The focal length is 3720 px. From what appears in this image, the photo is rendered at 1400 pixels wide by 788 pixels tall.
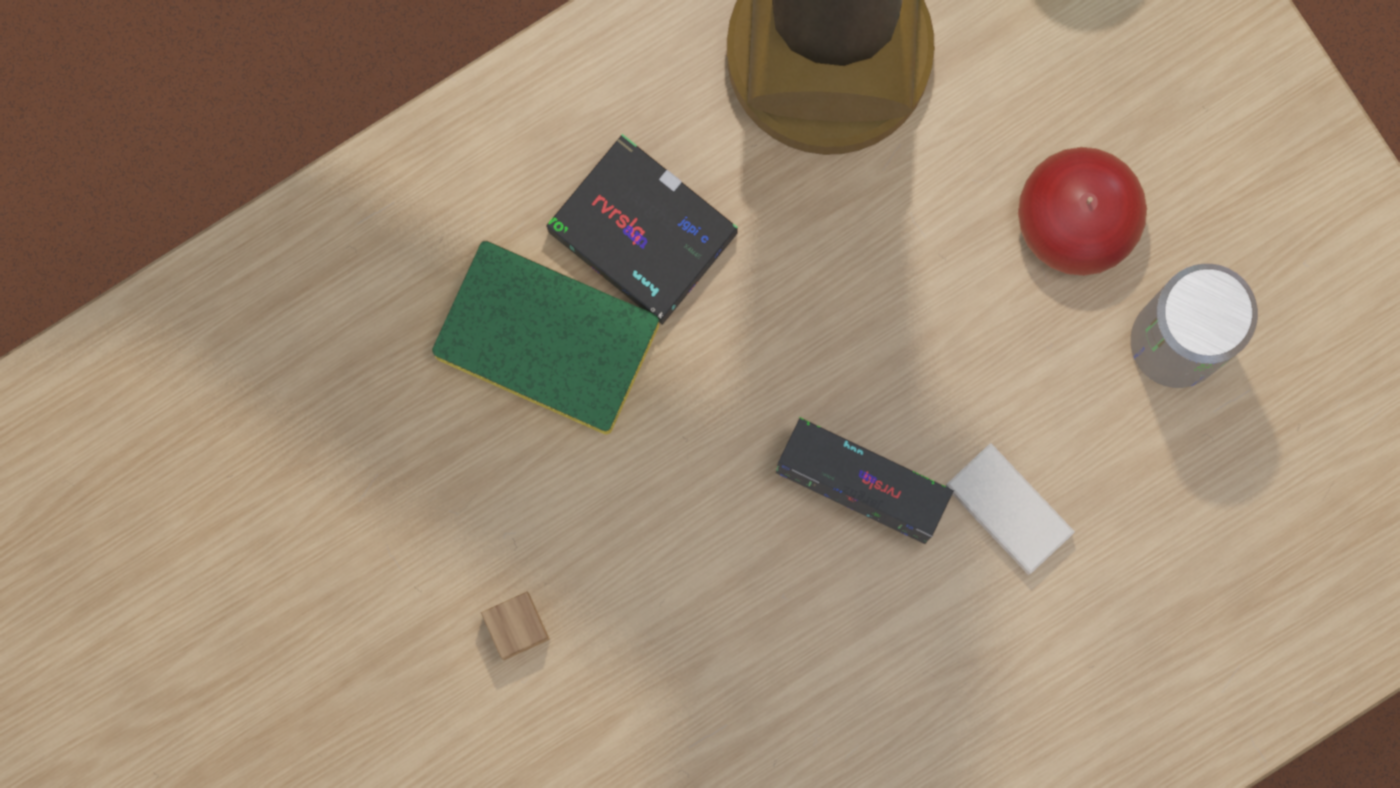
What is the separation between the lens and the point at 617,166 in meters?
2.062

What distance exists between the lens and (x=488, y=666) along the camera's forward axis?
6.768 feet

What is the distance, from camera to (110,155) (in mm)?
3015

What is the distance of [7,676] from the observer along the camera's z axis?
2063 millimetres

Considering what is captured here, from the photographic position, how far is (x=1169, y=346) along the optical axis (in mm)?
1951

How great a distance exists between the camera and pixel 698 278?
2.071 m

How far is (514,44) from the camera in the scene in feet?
6.885

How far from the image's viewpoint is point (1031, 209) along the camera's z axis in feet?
6.680

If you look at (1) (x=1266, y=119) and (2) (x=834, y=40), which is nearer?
(2) (x=834, y=40)

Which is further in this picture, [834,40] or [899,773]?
[899,773]

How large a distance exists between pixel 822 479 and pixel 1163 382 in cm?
20.8

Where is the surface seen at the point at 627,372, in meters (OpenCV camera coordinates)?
(-0.040, -0.012, 2.053)

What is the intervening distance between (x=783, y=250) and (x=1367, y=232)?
328 mm

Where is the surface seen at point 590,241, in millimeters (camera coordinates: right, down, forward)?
(-61, -84, 2058)

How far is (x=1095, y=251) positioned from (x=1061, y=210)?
0.097ft

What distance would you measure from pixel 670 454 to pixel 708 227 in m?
0.129

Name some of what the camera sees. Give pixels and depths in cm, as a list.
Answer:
- sponge (545, 337): 205.5 cm
- block (1009, 509): 205.3 cm
